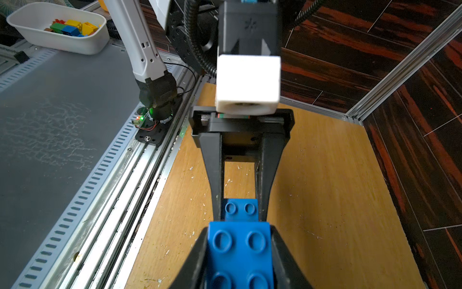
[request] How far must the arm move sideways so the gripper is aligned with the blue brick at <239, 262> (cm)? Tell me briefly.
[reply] Approximately 0.2 centimeters to the right.
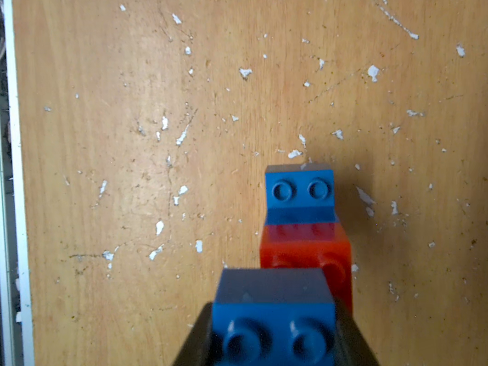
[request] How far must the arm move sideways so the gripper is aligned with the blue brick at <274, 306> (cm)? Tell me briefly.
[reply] Approximately 0.2 centimeters to the right.
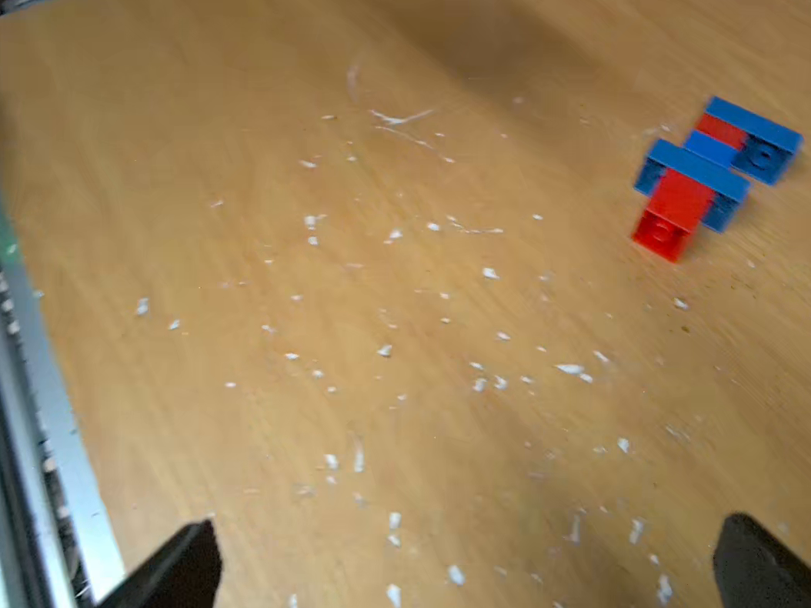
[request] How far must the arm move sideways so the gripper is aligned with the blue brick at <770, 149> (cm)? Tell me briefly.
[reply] Approximately 20.9 centimeters to the right.
